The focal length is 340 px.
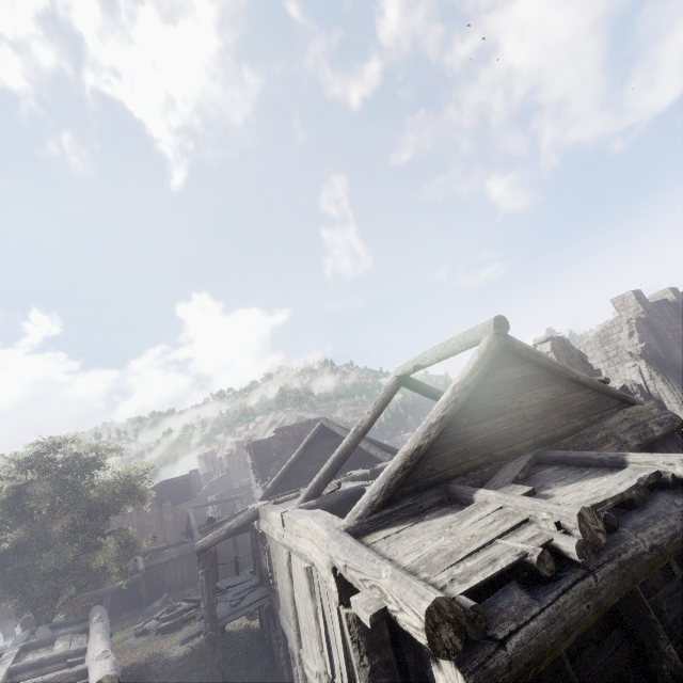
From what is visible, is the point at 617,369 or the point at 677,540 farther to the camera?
the point at 617,369

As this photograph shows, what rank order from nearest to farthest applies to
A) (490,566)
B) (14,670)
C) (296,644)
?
(490,566), (296,644), (14,670)

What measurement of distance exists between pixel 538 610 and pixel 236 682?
45.8 feet

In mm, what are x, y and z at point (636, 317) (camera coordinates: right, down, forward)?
(18240, -1484, 21109)

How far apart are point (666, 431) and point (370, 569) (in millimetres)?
8629

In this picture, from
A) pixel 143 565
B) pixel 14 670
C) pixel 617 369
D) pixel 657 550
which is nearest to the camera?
pixel 657 550

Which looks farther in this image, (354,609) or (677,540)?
(677,540)

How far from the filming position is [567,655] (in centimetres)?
523

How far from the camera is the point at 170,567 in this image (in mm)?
29547

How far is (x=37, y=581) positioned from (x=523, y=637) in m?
18.8

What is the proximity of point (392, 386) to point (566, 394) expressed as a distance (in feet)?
16.6

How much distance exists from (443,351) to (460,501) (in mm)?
4288

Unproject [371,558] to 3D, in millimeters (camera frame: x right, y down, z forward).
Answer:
(359, 2566, 4035)

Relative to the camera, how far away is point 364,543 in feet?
15.8

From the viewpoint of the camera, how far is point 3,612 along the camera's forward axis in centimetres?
4425

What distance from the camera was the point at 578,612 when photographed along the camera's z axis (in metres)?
3.32

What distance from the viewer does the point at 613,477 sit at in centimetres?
503

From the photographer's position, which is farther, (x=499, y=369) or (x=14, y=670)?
(x=14, y=670)

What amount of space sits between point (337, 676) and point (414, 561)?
3.25 meters

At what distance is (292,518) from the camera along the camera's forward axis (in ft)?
25.1

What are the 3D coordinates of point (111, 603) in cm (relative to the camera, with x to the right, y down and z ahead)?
(-1809, 2061, 2686)

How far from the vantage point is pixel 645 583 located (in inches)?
246

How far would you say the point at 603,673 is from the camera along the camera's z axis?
522cm
